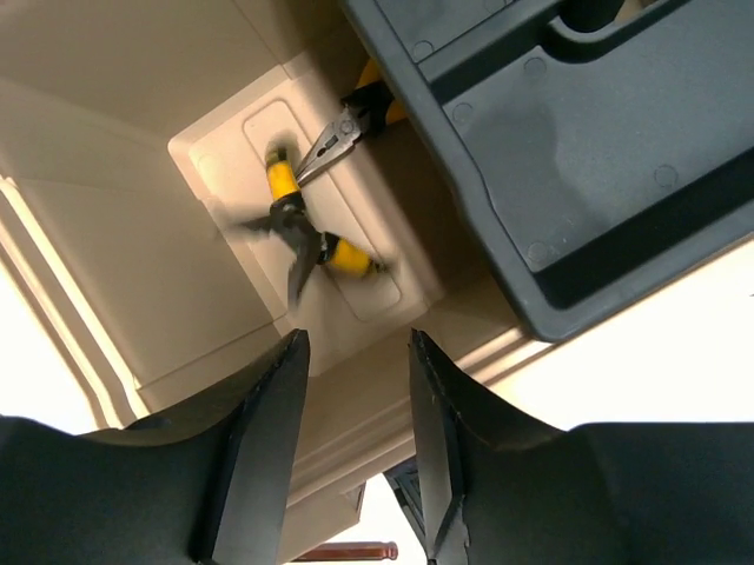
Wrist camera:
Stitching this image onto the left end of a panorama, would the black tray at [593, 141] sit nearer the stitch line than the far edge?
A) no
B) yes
B) yes

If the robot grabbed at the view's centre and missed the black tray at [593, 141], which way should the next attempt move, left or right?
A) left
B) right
B) right

